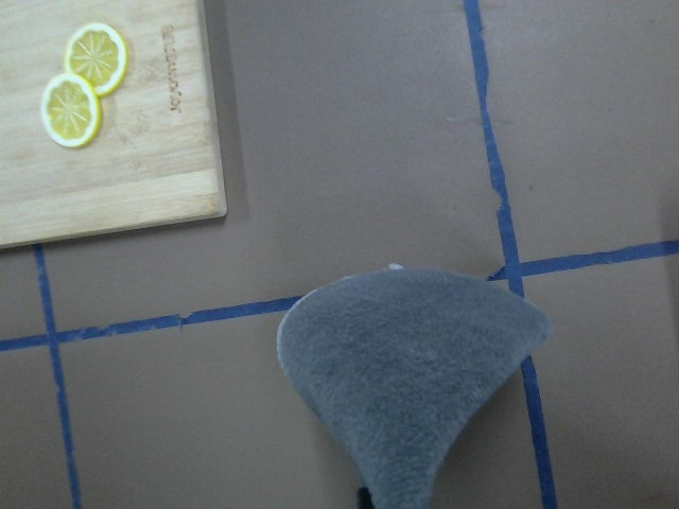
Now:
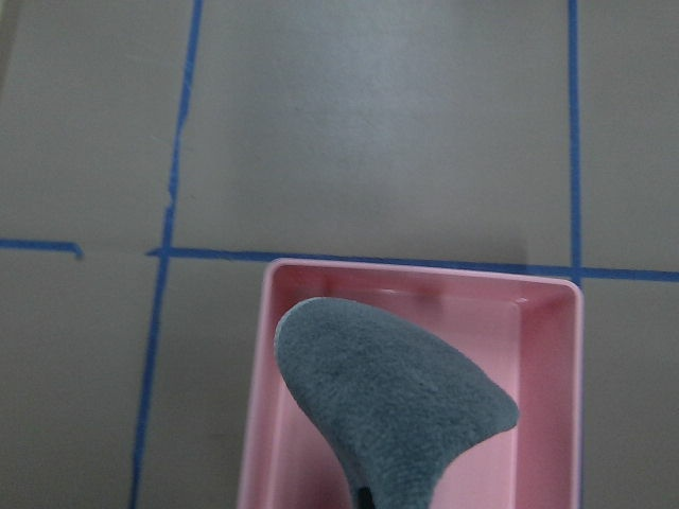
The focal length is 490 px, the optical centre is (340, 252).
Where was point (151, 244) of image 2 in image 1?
[490, 264]
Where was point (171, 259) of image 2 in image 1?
[524, 279]
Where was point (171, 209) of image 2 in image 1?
[505, 212]
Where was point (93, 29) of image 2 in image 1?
out of view
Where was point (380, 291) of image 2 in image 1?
out of view
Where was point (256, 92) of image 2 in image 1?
[581, 12]
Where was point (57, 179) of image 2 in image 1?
[341, 208]
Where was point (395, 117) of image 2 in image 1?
out of view
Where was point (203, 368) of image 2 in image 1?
[610, 415]
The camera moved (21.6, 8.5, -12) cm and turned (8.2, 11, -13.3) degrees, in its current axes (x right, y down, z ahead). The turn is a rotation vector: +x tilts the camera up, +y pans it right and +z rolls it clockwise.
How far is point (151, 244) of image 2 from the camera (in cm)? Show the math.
In image 1: (490, 264)
Lens distortion: small
With the camera's turn undone = (490, 264) rotated by (-8.2, -11, 13.3) degrees = (379, 356)
Shift in x = 379 - 151 = 228 px
Pixels from centre = 379 - 340 = 39 px
Depth = (focal length × move right - pixels from centre × move ahead) / shift = (490 × 21.6 - 39 × (-12)) / 228 = (10584 - (-468)) / 228 = 11052 / 228 = 48.5 cm
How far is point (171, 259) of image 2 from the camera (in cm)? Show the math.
In image 1: (524, 279)
Lens distortion: small
With the camera's turn undone = (524, 279) rotated by (-8.2, -11, 13.3) degrees = (408, 377)
Shift in x = 408 - 171 = 237 px
Pixels from centre = 408 - 340 = 68 px
Depth = (focal length × move right - pixels from centre × move ahead) / shift = (490 × 21.6 - 68 × (-12)) / 237 = (10584 - (-816)) / 237 = 11400 / 237 = 48.1 cm
